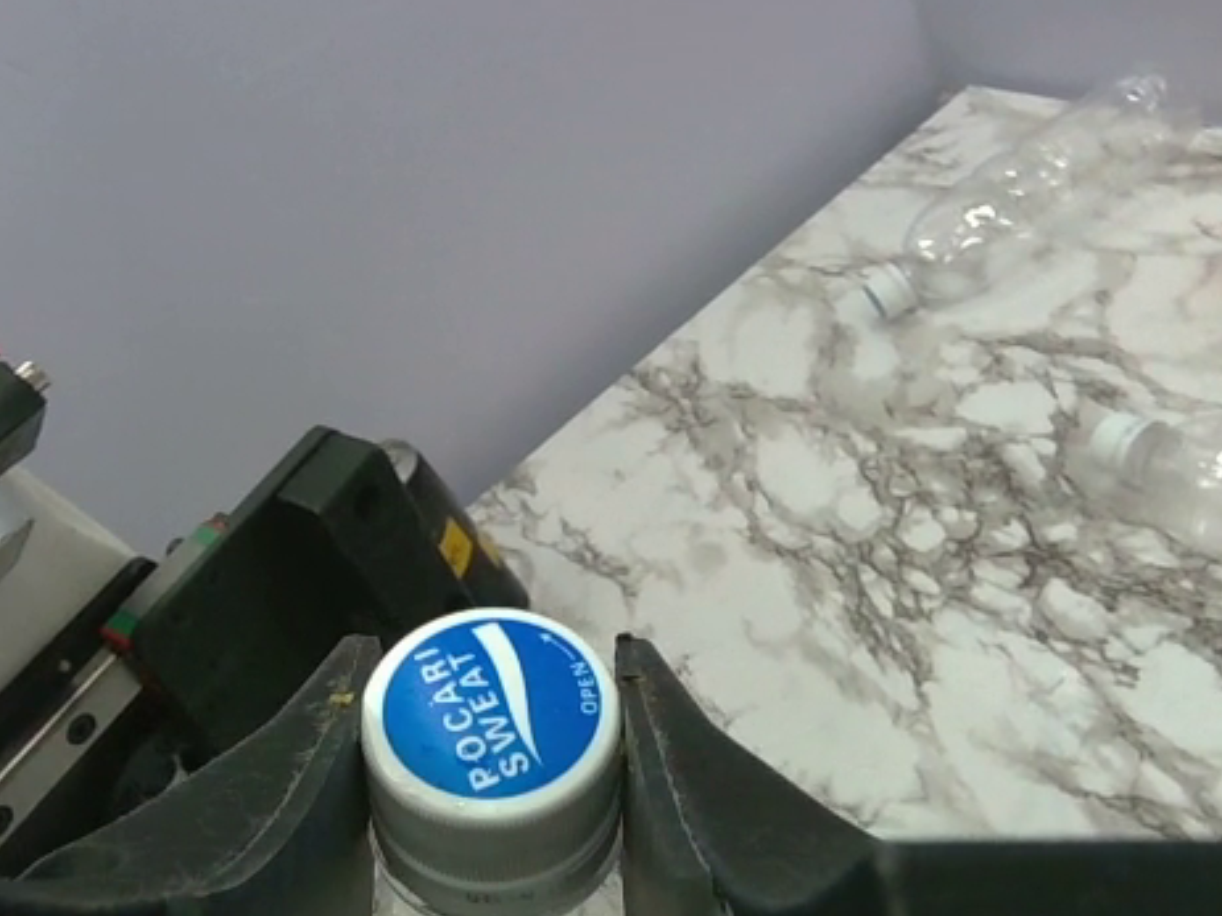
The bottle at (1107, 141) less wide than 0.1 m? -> yes
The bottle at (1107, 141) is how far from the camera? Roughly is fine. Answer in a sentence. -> The bottle at (1107, 141) sits 0.62 m from the camera.
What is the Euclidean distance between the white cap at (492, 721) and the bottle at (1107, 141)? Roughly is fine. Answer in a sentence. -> The distance of the white cap at (492, 721) from the bottle at (1107, 141) is about 0.66 m.
